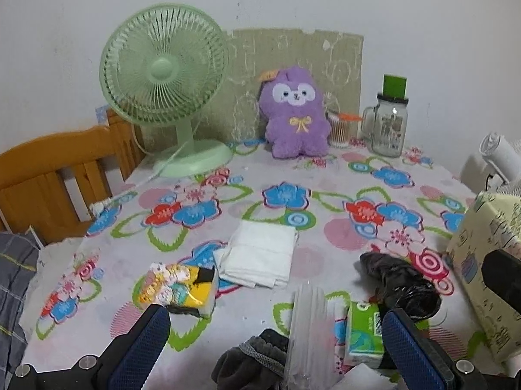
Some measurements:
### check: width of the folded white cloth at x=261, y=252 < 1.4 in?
no

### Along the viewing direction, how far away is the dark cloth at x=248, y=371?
17 cm

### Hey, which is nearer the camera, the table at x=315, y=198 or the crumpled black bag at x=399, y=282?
the crumpled black bag

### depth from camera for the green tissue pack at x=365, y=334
19 cm

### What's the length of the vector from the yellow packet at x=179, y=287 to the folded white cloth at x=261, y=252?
9 cm

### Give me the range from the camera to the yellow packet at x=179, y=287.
24 cm

